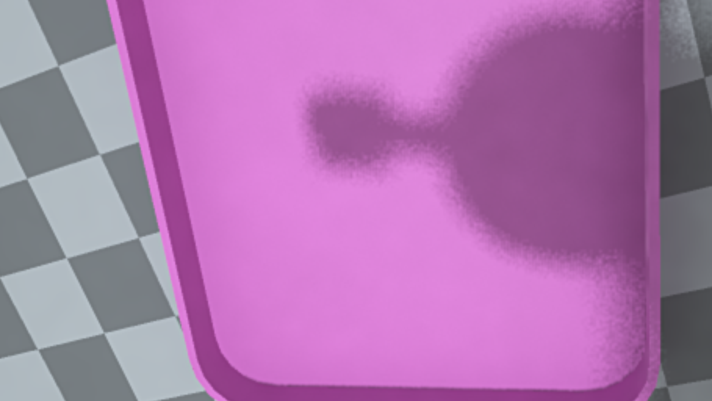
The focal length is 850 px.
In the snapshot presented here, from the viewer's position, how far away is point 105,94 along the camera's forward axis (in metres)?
0.276

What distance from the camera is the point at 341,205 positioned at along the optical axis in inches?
10.49

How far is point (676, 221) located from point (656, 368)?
4.3cm

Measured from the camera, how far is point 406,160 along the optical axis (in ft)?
0.840

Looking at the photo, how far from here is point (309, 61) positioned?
0.829 ft

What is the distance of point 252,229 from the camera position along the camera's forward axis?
0.909 feet

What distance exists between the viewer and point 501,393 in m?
0.274

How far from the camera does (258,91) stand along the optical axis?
0.260 meters

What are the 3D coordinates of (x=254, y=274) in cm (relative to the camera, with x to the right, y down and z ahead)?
(-3.4, 2.5, 28.3)

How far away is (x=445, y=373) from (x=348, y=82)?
0.100m

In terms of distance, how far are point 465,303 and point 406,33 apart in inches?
3.37

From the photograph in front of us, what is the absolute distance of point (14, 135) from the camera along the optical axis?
0.952ft

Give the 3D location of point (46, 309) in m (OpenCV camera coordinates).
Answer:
(-0.114, 0.040, 0.314)

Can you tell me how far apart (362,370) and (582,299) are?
0.255ft
